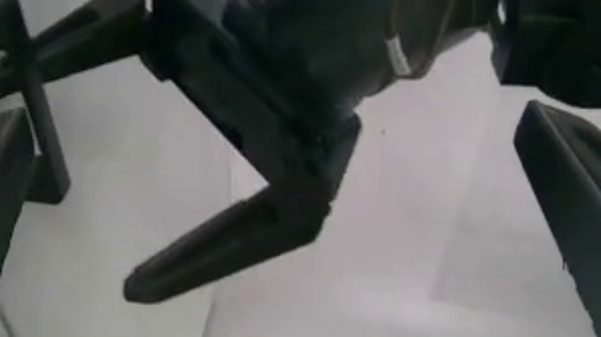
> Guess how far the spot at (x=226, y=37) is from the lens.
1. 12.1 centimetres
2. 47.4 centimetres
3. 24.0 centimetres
3. 24.0 centimetres
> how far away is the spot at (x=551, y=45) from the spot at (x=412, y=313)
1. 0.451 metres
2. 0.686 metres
2. 0.686 metres
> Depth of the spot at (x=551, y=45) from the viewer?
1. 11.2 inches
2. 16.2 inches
1. 11.2 inches
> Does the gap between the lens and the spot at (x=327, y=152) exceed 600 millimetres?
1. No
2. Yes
1. No
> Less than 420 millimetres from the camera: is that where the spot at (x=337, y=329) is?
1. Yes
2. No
2. No
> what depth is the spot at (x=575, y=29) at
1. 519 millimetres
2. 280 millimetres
2. 280 millimetres
